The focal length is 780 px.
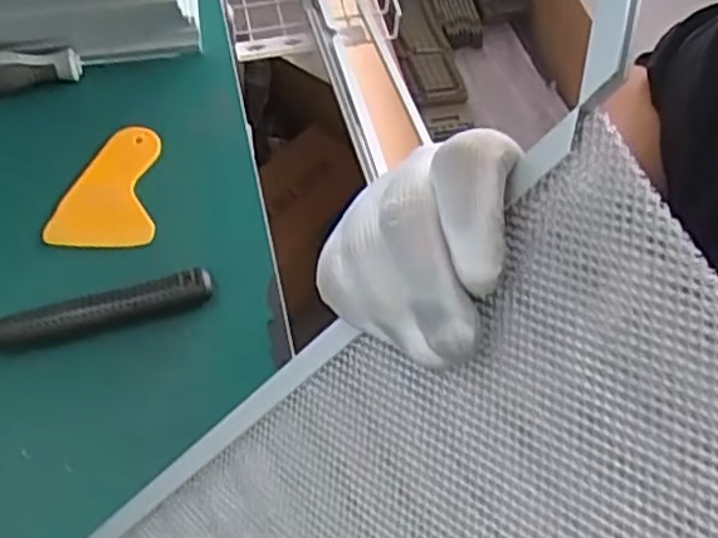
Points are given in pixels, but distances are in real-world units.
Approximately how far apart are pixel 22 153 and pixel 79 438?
218mm

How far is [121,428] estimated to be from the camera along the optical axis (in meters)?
0.457

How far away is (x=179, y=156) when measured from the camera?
0.566 metres

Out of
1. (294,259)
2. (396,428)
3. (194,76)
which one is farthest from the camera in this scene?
(294,259)

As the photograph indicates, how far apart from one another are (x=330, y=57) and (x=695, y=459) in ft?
2.445

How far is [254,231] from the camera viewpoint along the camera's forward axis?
521 millimetres

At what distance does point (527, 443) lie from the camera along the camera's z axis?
0.255 meters

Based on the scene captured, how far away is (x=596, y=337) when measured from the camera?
239 mm

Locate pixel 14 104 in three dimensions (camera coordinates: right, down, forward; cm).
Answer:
(-25.3, -12.1, 58.0)

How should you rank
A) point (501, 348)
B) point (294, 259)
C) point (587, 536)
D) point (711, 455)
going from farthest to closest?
point (294, 259) → point (501, 348) → point (587, 536) → point (711, 455)

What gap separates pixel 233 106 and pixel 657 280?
1.368 feet

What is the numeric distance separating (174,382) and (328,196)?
0.761 meters

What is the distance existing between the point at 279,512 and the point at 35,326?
0.734ft

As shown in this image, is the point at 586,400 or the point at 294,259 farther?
the point at 294,259

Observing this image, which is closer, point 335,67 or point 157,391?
point 157,391

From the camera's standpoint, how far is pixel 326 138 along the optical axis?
124.0 centimetres

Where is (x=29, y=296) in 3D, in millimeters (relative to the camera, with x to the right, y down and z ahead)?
(-209, 17, 500)

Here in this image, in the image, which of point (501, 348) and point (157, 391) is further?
point (157, 391)

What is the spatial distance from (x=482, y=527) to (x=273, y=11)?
75.5cm

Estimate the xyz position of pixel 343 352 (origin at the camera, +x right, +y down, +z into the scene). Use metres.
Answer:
(-0.006, 0.033, 0.312)

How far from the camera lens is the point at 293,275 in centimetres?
120.4

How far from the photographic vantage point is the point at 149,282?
50.0 cm

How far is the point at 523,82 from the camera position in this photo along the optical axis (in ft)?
3.649
